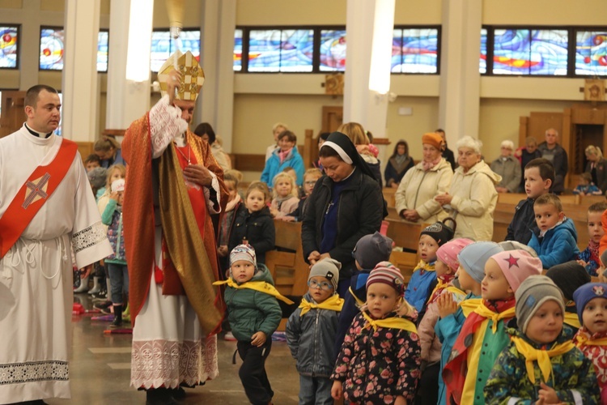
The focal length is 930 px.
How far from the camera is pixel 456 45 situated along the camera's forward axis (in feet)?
65.2

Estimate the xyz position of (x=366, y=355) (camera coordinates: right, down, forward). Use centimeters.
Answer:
(31, 75, 453)

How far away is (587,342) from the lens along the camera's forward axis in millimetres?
3834

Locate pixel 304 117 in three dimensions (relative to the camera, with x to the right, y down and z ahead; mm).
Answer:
(28, -1954, 21328)

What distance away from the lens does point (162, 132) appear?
574cm

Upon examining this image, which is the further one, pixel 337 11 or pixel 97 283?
pixel 337 11

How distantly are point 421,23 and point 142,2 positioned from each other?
8954mm

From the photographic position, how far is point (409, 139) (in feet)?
67.9

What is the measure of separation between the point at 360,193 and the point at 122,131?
7.65 metres

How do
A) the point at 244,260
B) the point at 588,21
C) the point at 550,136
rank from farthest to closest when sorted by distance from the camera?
1. the point at 588,21
2. the point at 550,136
3. the point at 244,260

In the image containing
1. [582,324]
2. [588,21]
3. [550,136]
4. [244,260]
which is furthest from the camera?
[588,21]

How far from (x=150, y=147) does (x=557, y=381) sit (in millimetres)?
3109

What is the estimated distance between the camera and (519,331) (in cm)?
363

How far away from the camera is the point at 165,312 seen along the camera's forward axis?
581 centimetres

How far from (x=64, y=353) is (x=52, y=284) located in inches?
16.6

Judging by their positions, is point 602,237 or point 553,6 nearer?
point 602,237

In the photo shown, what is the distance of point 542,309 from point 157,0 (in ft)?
63.3

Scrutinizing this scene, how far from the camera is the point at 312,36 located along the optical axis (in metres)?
21.2

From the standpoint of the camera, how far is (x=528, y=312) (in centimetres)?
351

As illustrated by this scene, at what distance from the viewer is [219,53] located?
20.9 meters

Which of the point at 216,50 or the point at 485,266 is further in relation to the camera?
the point at 216,50

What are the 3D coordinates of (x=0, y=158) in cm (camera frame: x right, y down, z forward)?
(-181, -26, 557)

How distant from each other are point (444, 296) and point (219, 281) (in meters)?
1.78
